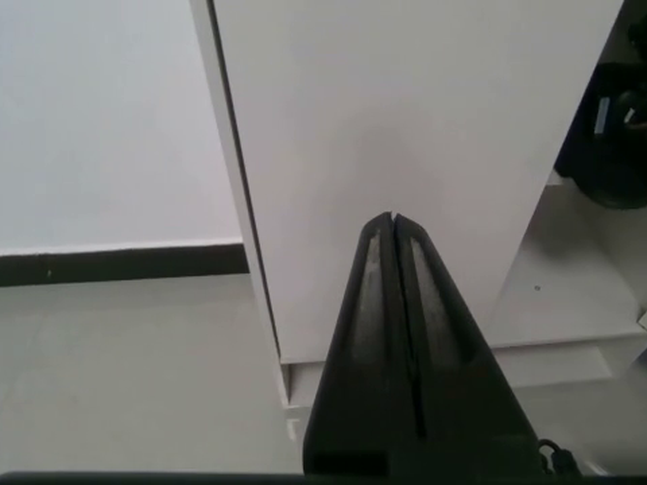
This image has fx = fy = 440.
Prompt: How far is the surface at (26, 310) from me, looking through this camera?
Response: Approx. 688mm

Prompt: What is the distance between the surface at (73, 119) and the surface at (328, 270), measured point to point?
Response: Approx. 382mm

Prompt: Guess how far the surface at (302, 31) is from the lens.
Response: Approx. 239mm

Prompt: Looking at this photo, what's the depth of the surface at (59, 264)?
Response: Approx. 680mm

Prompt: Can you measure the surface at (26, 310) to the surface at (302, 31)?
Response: Approx. 662mm

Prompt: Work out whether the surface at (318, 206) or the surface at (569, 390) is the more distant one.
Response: The surface at (569, 390)

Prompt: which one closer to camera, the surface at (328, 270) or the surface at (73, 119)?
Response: The surface at (328, 270)

